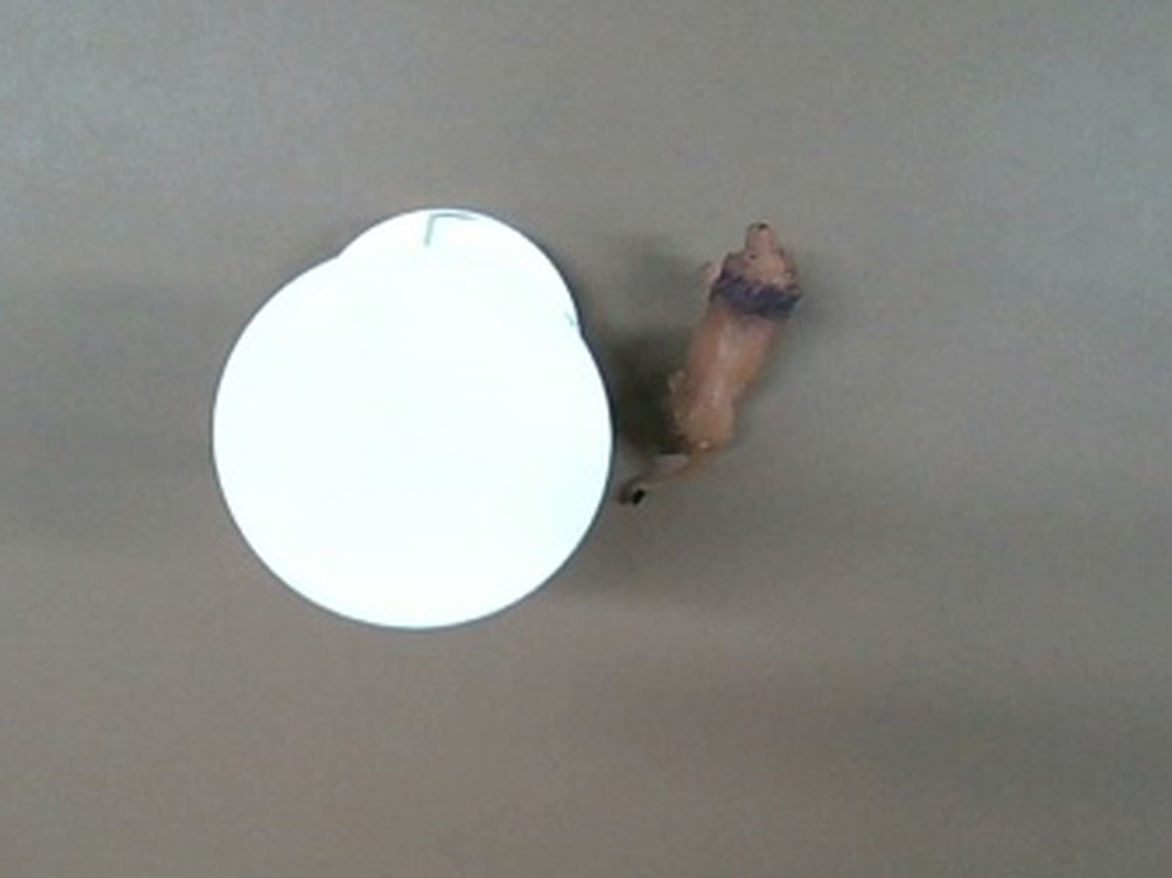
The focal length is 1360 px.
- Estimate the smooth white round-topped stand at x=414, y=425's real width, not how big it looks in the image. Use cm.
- Around 11.3 cm, I'd say.
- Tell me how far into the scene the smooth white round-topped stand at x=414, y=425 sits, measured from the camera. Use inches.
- About 15.3 in from the camera.
